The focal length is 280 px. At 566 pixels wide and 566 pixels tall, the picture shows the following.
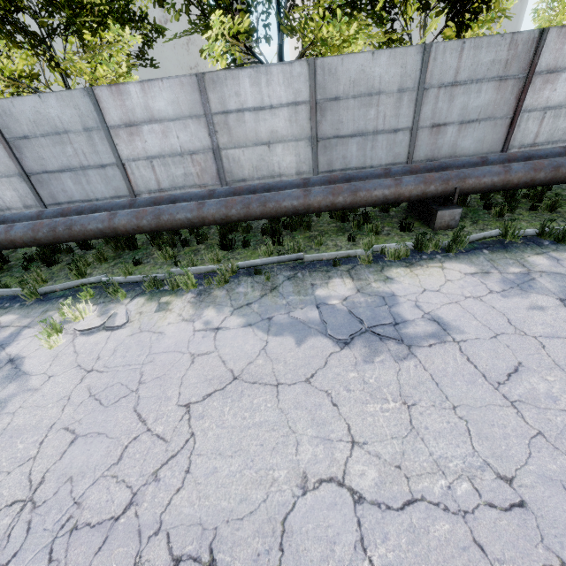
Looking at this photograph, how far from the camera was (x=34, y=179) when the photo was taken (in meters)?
8.56

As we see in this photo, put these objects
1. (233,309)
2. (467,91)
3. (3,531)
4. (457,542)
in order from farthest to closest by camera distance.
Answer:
(467,91), (233,309), (3,531), (457,542)

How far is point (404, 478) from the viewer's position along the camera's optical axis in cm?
275

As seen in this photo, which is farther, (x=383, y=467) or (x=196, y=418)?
(x=196, y=418)

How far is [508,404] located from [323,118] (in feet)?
25.5

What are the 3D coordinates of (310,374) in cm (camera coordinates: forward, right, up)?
(385, 38, -124)

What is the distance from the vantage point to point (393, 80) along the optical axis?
7.48 meters

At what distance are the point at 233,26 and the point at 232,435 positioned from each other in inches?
410

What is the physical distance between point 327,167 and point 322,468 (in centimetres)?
805

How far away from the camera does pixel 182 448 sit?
321 centimetres

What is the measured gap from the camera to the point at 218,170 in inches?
340

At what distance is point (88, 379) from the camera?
4.18 m

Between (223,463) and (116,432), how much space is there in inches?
57.8

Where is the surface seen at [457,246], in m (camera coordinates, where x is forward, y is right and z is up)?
(6.09, 3.76, 0.79)

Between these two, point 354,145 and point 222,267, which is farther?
point 354,145

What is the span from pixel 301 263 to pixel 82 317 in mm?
4387

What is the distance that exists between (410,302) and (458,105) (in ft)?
22.0

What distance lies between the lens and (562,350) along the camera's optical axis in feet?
12.3

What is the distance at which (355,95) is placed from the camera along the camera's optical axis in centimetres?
764

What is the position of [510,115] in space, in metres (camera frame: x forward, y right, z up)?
(8.13, 6.54, 4.82)

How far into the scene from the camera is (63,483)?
3.05 metres

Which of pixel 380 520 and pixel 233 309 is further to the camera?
pixel 233 309

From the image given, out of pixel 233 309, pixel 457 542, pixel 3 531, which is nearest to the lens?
pixel 457 542
